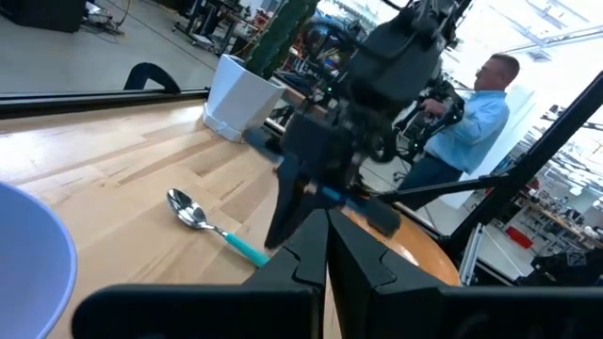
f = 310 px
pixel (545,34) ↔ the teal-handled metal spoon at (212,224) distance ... 5.233 meters
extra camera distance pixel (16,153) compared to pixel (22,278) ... 0.131 meters
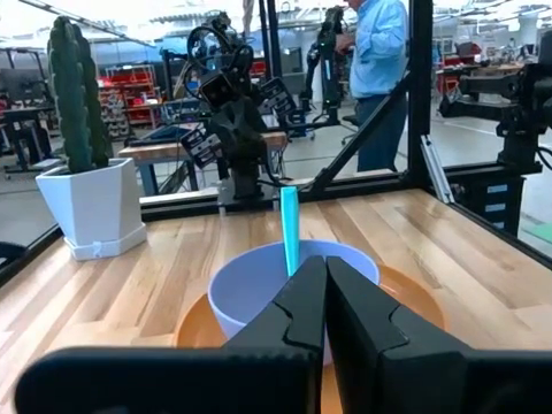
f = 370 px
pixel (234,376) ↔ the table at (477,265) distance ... 0.515 meters
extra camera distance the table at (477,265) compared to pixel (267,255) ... 0.074 meters
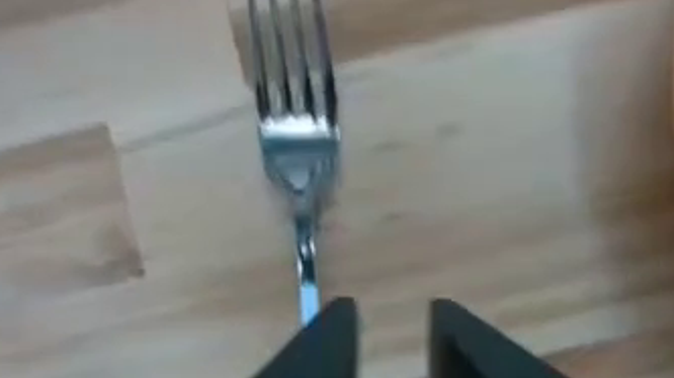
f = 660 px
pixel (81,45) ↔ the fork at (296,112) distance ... 0.064 meters
